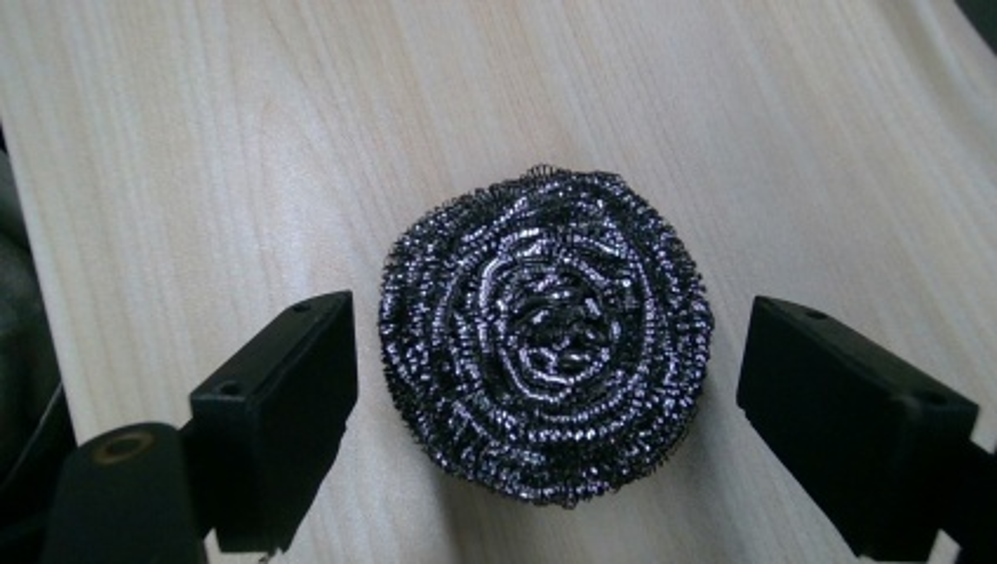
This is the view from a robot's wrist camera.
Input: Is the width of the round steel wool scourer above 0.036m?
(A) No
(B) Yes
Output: (B) Yes
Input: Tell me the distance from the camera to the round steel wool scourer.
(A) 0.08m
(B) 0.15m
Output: (A) 0.08m
